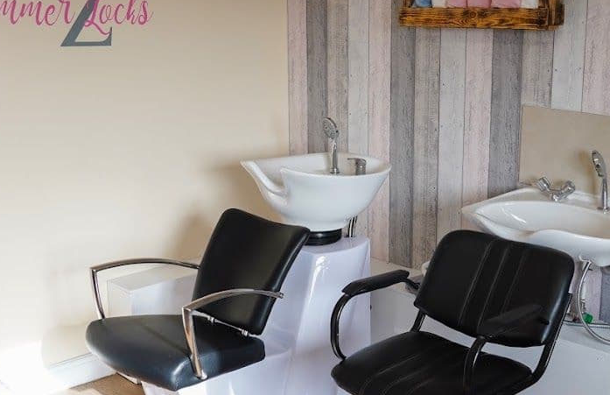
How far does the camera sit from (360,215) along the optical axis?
14.4ft

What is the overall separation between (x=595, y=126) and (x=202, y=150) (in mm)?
1809

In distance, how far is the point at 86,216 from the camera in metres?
3.98

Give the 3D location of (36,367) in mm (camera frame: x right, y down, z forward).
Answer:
(-1096, 699, 3933)

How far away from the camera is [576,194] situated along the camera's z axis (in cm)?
347

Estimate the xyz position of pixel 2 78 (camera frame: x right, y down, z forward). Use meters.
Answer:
(-1.13, -0.45, 3.67)

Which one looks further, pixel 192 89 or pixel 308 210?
pixel 192 89

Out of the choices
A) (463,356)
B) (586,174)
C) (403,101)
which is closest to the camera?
(463,356)

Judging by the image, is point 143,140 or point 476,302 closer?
point 476,302

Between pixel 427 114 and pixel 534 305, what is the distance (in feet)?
4.55

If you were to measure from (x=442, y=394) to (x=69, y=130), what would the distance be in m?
1.99

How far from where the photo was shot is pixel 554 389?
3347 mm

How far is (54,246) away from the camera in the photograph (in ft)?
12.8

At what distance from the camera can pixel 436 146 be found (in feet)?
13.0

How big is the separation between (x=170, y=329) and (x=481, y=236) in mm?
1145

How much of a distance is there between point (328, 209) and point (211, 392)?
2.64 feet

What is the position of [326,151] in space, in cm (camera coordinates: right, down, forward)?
(10, -21, 439)

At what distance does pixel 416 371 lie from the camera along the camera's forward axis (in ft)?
9.21

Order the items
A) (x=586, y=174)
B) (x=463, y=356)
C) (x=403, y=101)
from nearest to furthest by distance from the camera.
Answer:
1. (x=463, y=356)
2. (x=586, y=174)
3. (x=403, y=101)

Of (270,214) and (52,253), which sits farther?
(270,214)

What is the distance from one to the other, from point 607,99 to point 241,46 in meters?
1.79

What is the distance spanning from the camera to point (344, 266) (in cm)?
361

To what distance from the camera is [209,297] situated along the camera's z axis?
3.11m
